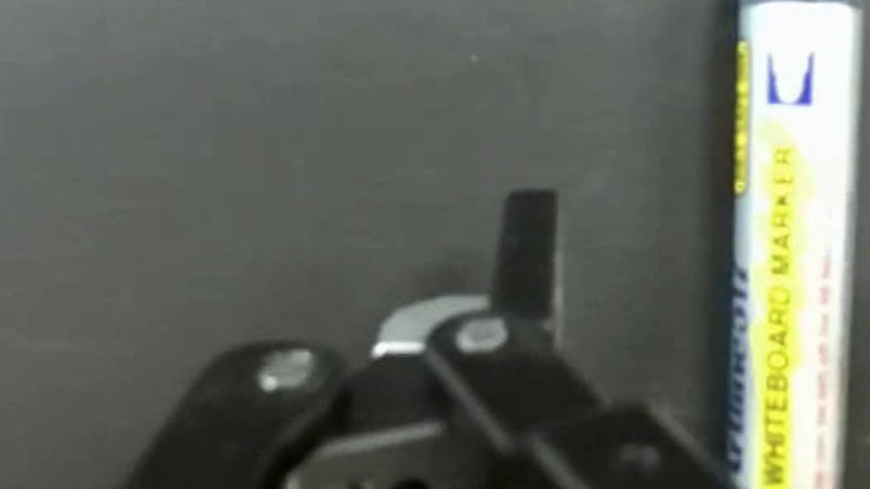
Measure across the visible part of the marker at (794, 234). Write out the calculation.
Physical size ≈ 1.7 cm
Edge pixels: (735, 232), (851, 236)
Size in the image = √((851 − 735)² + (236 − 232)²) = 116 px
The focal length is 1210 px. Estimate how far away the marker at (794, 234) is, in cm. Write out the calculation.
Depth = focal length × physical size ÷ size in the image = 1210 × 1.7 ÷ 116 = 17.7 cm
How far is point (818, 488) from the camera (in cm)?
18.1
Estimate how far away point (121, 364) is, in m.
0.180
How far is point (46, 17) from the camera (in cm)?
17.6
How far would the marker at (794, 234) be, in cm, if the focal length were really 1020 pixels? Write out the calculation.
Depth = focal length × physical size ÷ size in the image = 1020 × 1.7 ÷ 116 = 14.9 cm
